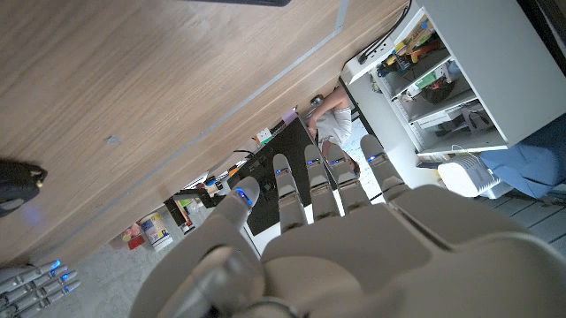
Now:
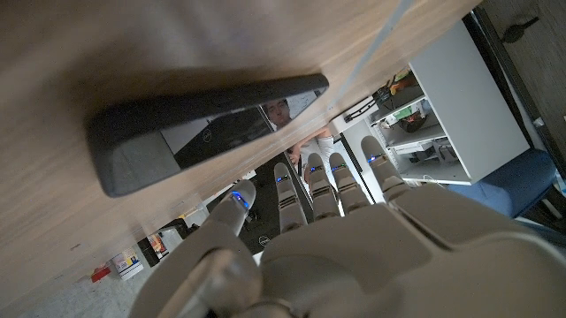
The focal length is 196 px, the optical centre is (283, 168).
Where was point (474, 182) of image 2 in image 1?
[511, 145]
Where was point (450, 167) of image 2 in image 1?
[482, 135]
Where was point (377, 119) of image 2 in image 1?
[397, 93]
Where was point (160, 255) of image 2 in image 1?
[187, 228]
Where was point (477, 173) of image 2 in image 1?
[514, 135]
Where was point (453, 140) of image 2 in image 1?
[485, 101]
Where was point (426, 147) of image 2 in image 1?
[454, 115]
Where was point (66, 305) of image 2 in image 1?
[109, 266]
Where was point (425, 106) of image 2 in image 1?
[452, 69]
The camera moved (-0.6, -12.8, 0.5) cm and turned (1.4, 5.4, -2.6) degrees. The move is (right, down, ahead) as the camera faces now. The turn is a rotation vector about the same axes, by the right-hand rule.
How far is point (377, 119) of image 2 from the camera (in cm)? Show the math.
Same point in image 1: (397, 93)
Lens distortion: small, but non-square pixels can throw off triangulation
Depth: about 212.2 cm
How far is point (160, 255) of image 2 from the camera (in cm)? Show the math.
Same point in image 1: (187, 228)
Lens distortion: small, but non-square pixels can throw off triangulation
Depth: about 117.2 cm
